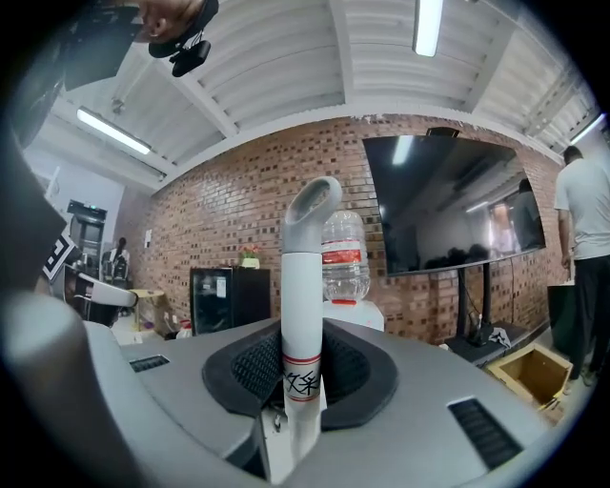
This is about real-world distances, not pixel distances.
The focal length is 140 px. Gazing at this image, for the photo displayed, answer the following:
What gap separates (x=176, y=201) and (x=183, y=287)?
1.271 m

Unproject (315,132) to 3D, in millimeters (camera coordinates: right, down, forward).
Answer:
(90, -1118, 1236)

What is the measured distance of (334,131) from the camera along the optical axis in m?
1.186

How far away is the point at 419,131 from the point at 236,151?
201.2cm

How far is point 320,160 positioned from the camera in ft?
3.807

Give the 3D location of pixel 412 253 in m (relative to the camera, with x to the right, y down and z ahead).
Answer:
(0.451, 0.042, 0.532)

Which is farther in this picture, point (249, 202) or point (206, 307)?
point (249, 202)

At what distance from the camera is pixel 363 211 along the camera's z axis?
1003 millimetres

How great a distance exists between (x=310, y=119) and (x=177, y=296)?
259.9cm

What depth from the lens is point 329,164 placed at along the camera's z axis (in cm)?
113.3

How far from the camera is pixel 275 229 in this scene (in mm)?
1154

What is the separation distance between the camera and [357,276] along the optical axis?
61.2 centimetres

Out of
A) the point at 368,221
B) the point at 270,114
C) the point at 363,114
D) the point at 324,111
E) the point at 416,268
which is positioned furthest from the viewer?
the point at 270,114

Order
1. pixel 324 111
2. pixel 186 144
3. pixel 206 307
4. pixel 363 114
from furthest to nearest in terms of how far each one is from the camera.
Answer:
pixel 186 144 → pixel 324 111 → pixel 363 114 → pixel 206 307

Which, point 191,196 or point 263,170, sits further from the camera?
point 191,196

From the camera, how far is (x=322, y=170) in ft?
3.740

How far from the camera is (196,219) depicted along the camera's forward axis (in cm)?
145.3

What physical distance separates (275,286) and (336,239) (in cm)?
67.0

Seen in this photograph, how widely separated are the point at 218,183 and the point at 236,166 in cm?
29.0

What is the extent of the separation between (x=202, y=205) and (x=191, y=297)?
3.831 feet

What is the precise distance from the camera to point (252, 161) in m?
1.365

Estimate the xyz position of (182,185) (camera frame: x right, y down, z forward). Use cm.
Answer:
(-186.5, -87.6, 169.9)

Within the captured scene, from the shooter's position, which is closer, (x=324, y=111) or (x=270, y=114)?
(x=324, y=111)
